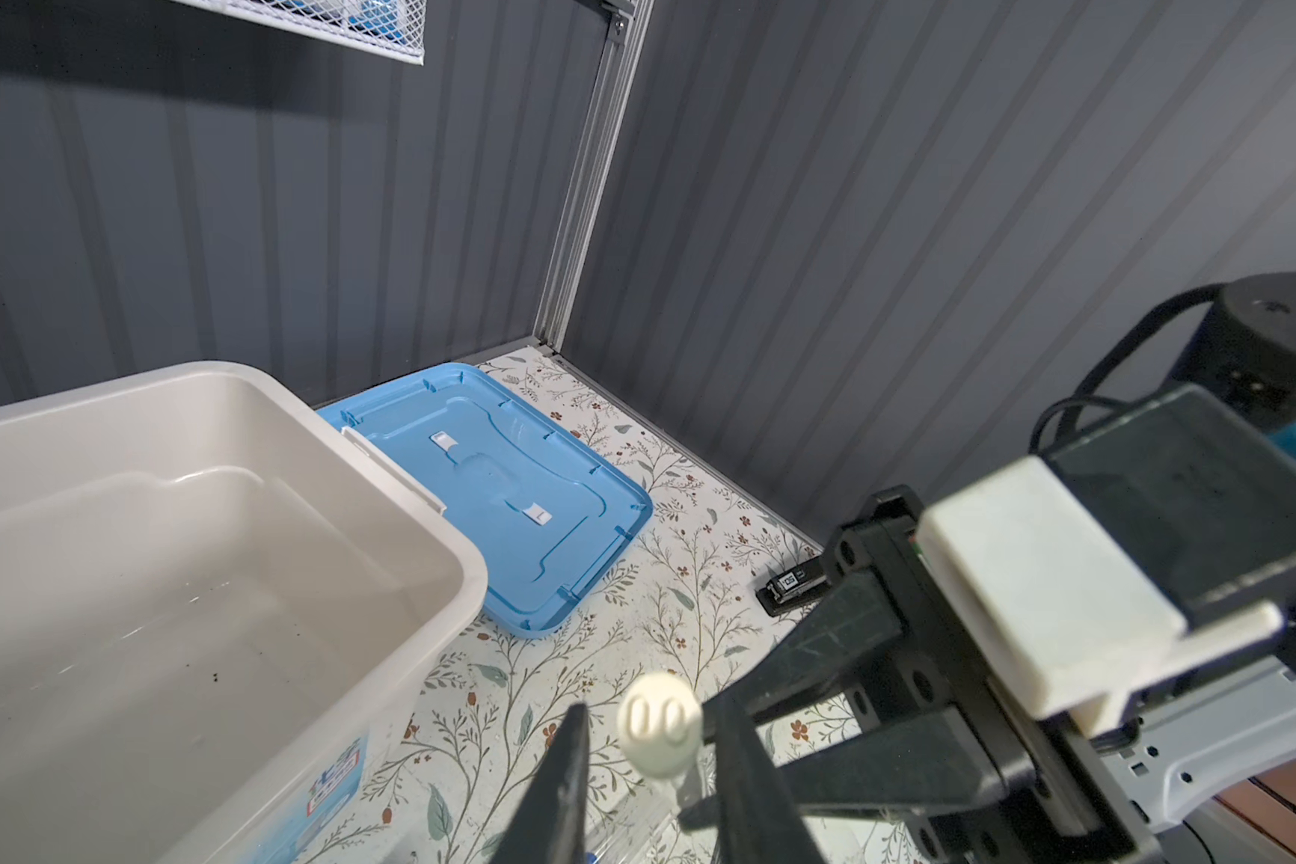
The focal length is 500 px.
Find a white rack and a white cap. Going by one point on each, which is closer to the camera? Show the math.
White rack: pixel (369, 21), depth ≈ 31.1 cm
White cap: pixel (659, 716), depth ≈ 8.4 cm
Comparison: 8.4 < 31.1
Closer to the camera: white cap
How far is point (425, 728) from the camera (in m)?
0.366
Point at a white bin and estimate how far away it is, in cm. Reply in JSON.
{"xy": [205, 592], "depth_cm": 37.0}
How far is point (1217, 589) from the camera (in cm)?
6.8
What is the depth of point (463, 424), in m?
0.606
